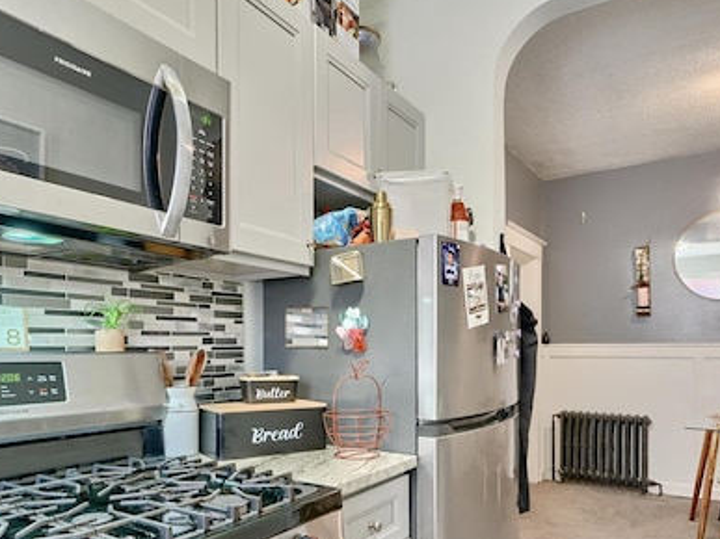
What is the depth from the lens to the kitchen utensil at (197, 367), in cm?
150.5
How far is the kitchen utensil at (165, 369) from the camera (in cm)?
148.5
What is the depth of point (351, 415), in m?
1.53
